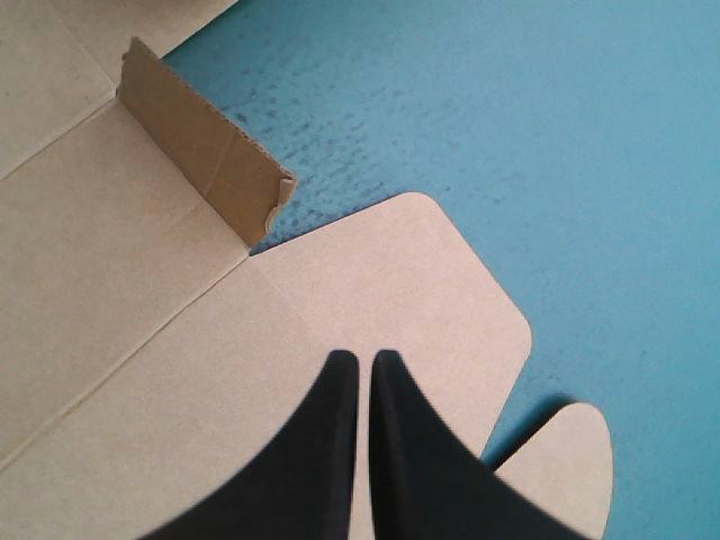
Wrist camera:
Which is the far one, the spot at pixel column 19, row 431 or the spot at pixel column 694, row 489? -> The spot at pixel column 694, row 489
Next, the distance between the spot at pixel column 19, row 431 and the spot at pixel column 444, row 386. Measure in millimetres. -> 215 mm
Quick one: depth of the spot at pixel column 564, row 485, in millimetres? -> 344 mm
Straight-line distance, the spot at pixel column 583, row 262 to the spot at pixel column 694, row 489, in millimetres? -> 176 mm
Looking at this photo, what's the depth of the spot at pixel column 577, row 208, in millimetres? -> 347 mm
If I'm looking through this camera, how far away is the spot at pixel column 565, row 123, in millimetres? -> 344 mm
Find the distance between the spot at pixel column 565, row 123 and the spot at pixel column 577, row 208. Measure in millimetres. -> 53 mm
